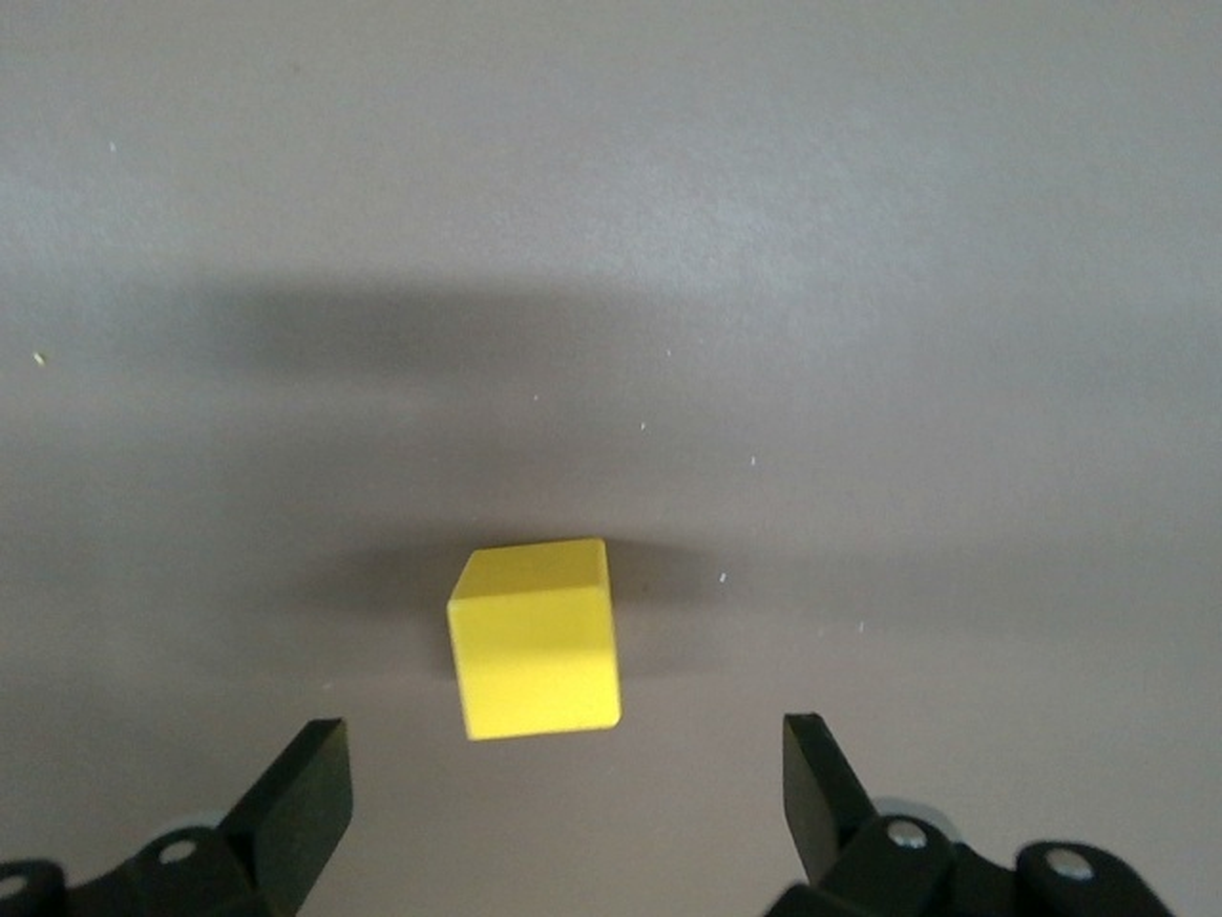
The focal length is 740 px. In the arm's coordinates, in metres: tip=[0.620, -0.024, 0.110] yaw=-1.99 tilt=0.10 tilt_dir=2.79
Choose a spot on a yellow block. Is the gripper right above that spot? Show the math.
Yellow block: pixel (531, 631)
Spot straight below the gripper: (576, 614)
Error right in the image ≈ -0.013 m
Error up in the image ≈ -0.005 m
Image right, in the arm's axes = (cos(yaw), sin(yaw)) = (cos(-1.99), sin(-1.99)) = (-0.407, -0.913)
Image up, in the arm's axes = (-sin(yaw), cos(yaw)) = (0.913, -0.407)
Move = error right · image right + error up · image up = -0.013 · (-0.407, -0.913) + (-0.005) · (0.913, -0.407) = (0.001, 0.014) m
New position = tip + move = (0.620, -0.024) + (0.001, 0.014) = (0.621, -0.010) m
Length of the move = √(0.001² + 0.014²) = 0.014 m
Lined up (within 0.02 m)? 0.014 < 0.02, so yes
